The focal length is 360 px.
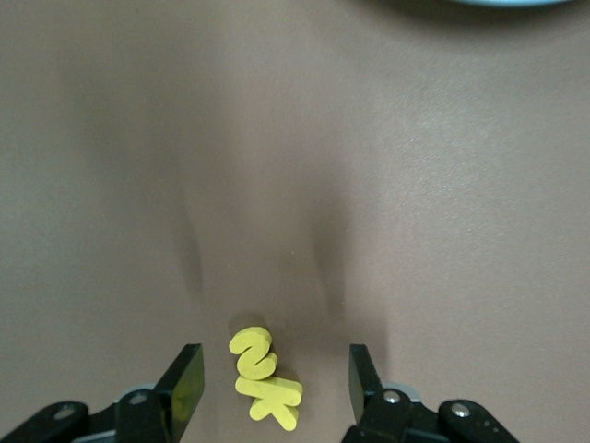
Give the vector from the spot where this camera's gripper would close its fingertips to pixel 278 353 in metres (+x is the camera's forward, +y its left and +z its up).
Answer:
(0.016, -0.001, -0.002)

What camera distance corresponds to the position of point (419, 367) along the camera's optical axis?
0.173m

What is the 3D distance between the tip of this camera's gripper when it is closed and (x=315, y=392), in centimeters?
3.4

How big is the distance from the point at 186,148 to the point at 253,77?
0.047m

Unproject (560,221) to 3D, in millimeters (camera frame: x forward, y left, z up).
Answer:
(159, -118, 2)

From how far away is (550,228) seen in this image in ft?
0.524

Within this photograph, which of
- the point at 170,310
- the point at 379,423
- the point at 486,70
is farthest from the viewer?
the point at 170,310

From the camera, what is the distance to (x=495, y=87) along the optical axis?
6.13 inches

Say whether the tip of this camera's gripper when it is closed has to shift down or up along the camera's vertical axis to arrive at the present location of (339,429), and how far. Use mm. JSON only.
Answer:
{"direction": "down", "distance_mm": 42}

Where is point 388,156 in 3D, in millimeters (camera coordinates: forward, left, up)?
(164, -42, 32)

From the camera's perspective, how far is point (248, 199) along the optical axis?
6.84 inches

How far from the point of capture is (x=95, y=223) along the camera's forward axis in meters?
0.184

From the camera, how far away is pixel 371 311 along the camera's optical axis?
0.566 feet

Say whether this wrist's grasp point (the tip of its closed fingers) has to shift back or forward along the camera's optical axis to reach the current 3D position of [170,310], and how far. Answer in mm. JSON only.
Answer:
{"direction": "forward", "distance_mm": 20}

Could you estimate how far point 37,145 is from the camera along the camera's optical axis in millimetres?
183

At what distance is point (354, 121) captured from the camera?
16.4cm

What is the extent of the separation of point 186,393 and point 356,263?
0.091m

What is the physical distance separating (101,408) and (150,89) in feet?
0.564

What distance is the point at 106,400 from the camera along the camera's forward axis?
7.62 inches

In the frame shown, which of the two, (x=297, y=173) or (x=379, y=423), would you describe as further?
(x=297, y=173)

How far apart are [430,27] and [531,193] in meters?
0.086

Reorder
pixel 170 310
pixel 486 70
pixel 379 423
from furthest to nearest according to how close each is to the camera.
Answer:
pixel 170 310 → pixel 486 70 → pixel 379 423

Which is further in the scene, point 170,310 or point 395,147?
point 170,310

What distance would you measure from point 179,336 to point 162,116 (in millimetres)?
111

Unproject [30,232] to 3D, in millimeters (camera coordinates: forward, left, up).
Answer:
(188, 142, -3)

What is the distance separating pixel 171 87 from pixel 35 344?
15.8cm

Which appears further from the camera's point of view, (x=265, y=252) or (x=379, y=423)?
(x=265, y=252)
